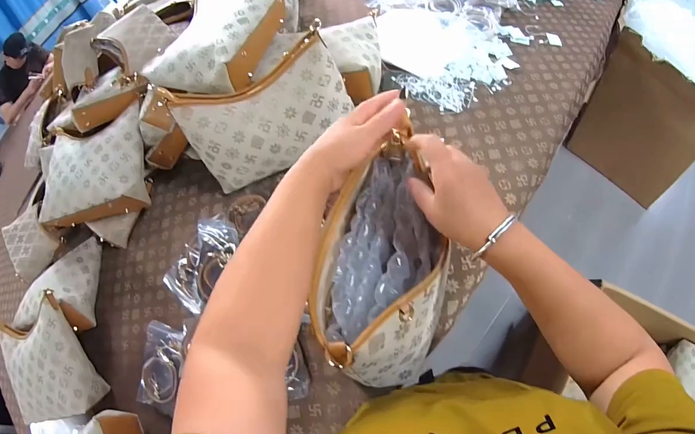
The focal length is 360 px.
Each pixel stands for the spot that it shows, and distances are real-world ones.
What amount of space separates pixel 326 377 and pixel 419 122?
0.497m

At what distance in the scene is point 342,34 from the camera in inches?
26.31

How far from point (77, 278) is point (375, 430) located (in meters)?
0.705

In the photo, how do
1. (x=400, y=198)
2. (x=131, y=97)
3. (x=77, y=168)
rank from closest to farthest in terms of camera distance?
(x=400, y=198) → (x=77, y=168) → (x=131, y=97)

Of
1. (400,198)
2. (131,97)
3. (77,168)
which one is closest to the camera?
(400,198)

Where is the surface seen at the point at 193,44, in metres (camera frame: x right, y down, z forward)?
(-0.293, -0.335, 0.579)

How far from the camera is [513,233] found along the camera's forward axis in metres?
0.298

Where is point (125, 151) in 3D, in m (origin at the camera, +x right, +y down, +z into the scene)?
(-0.444, -0.142, 0.607)

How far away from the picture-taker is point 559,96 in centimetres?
64.4

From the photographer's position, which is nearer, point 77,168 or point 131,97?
point 77,168

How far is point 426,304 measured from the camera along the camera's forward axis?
348 millimetres

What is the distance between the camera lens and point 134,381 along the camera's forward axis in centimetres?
55.8

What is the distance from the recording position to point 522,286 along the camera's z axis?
0.948 ft

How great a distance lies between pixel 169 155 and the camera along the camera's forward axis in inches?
27.27

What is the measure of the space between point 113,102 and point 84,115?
75 mm

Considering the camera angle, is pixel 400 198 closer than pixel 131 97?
Yes

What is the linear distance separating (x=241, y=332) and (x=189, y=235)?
512 millimetres

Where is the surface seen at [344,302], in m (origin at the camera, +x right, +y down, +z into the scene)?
(-0.004, 0.087, 0.358)

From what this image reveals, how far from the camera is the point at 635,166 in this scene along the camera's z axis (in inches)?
42.94

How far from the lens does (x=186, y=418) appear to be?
201 mm

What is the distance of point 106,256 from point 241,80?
1.686ft

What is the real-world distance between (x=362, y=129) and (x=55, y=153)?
0.746 m
